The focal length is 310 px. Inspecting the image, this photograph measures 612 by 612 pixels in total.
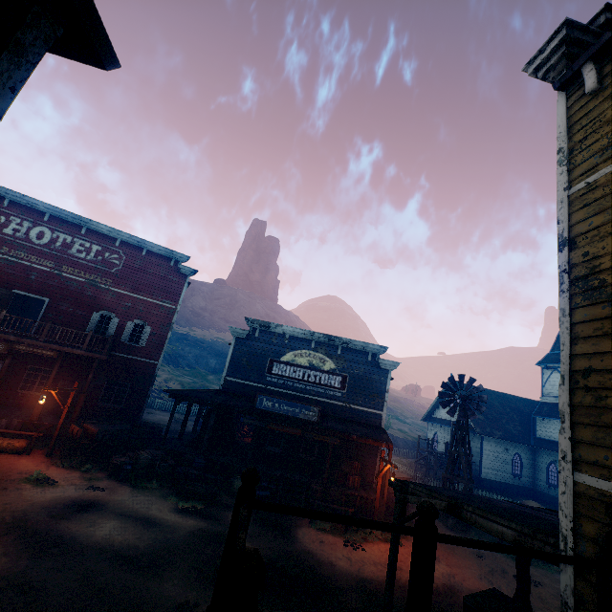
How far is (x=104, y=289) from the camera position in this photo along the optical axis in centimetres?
2012

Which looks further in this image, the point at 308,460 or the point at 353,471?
the point at 308,460

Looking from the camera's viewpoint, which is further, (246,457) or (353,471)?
(246,457)

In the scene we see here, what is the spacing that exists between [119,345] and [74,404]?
13.5ft

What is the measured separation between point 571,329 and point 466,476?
17.3 m

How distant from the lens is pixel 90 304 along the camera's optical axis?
19.6m

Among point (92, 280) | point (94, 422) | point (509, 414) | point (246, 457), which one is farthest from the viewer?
point (509, 414)

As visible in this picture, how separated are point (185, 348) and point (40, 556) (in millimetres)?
52126

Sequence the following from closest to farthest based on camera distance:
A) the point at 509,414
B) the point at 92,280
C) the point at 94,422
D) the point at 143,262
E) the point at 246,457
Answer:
1. the point at 94,422
2. the point at 246,457
3. the point at 92,280
4. the point at 143,262
5. the point at 509,414

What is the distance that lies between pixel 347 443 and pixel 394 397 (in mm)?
66967

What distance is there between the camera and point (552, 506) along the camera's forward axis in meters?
28.3

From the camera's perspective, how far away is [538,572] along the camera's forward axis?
43.8ft

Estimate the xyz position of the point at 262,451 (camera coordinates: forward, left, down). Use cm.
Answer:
(1761, 250, 839)

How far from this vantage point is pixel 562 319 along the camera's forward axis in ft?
14.0

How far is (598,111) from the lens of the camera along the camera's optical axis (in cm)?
456

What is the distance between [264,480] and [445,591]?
834 centimetres

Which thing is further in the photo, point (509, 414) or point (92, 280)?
point (509, 414)

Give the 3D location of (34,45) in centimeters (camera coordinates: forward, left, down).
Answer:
(175, 155, -149)

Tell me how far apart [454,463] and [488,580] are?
789 cm

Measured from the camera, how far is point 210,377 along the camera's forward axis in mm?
50969

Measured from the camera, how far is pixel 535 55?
18.6 ft

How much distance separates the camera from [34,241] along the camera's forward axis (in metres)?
18.7

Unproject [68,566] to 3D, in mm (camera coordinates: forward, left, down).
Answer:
(7551, 5864, 6430)
